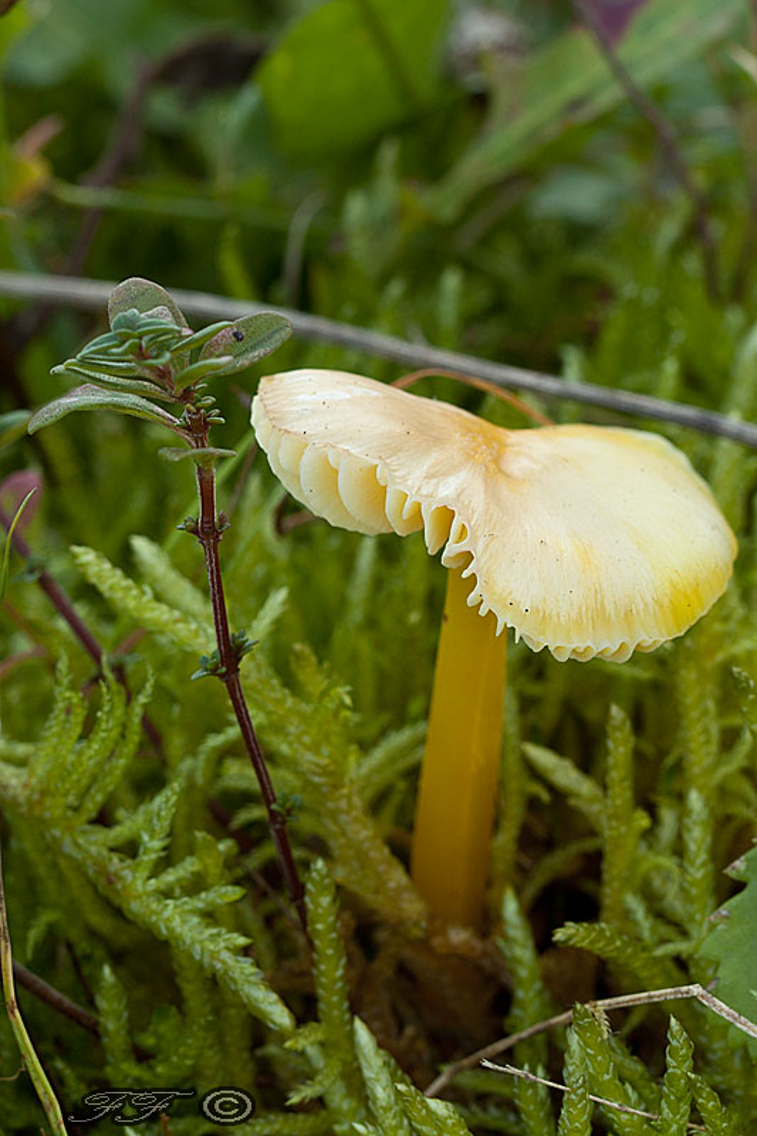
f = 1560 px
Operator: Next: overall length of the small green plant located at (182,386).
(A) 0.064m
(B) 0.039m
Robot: B
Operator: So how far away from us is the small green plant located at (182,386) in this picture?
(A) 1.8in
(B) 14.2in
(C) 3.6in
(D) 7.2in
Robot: C
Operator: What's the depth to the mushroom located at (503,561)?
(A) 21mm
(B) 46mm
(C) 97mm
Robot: C
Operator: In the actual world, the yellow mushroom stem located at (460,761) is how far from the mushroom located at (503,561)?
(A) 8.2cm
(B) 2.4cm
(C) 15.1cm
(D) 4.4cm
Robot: B
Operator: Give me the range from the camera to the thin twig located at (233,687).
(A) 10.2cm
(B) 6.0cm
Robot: A
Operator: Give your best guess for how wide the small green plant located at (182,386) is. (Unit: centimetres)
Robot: 1.6cm
